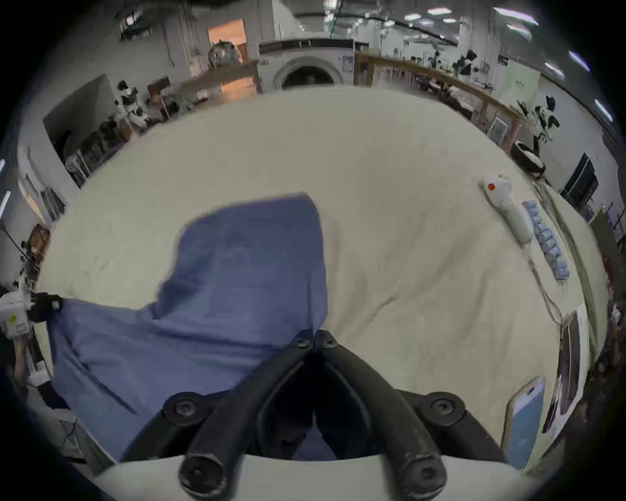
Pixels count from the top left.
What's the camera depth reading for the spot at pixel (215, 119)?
Depth: 432 mm.
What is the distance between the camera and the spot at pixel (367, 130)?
Around 298 mm.
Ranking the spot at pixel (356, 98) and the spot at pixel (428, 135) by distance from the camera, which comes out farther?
The spot at pixel (356, 98) is further.
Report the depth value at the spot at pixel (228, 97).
About 1155 mm from the camera.
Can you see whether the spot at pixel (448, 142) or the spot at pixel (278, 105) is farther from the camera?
The spot at pixel (278, 105).
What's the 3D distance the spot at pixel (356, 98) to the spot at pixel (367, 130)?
Roughly 276 mm in a straight line.
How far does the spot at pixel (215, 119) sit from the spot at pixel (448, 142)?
Looks like 645 mm.
